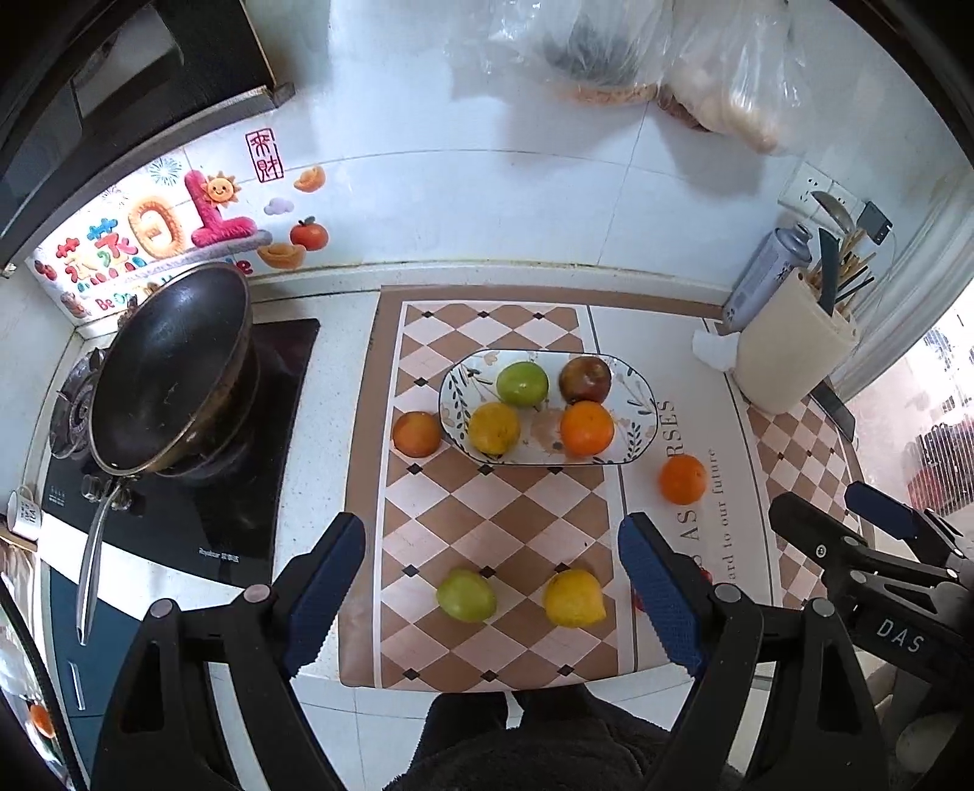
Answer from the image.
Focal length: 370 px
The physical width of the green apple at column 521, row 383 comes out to 0.063 m.
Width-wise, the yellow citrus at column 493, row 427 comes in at 0.057 m.
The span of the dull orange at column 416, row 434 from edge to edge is 0.057 m.
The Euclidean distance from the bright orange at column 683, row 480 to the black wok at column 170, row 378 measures 0.714 m.
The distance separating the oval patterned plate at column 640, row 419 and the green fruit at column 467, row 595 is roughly 0.304 m.
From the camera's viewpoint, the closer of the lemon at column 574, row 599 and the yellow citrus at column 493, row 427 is the lemon.
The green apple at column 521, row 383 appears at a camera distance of 0.428 m.
